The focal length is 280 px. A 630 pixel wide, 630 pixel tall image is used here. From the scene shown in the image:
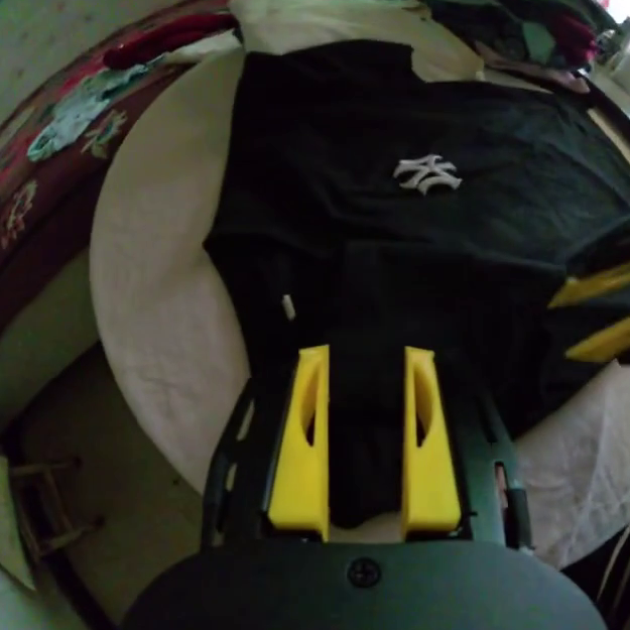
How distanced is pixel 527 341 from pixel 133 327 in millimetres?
363

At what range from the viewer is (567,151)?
0.979 feet

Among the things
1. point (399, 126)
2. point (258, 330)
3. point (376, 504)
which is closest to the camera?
point (376, 504)

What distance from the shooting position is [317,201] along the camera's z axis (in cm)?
25.2

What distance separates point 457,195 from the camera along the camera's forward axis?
0.264 m

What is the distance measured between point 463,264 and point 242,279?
19.3 centimetres

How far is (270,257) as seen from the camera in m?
0.240

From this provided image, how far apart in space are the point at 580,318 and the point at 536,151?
10.52 inches

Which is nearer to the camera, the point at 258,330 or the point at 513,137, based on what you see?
the point at 258,330

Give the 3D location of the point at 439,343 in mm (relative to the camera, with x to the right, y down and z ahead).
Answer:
(100, 21, 210)

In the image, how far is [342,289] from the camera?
0.753 feet

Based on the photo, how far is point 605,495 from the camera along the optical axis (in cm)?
14.6

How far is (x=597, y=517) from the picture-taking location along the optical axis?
0.139 m

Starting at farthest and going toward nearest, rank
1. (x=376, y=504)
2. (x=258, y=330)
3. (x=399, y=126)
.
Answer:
(x=399, y=126) → (x=258, y=330) → (x=376, y=504)

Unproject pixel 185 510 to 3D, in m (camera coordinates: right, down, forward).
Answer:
(-0.575, 0.770, 0.936)

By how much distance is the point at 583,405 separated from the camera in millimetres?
184

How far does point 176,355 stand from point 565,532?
407 mm

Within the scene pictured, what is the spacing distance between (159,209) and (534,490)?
47.4cm

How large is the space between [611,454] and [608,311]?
0.538ft

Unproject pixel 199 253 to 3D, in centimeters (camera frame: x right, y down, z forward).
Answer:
(-11.2, -6.0, 26.1)

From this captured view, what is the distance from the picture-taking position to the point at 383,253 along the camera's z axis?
9.27 inches

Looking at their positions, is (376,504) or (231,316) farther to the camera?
(231,316)
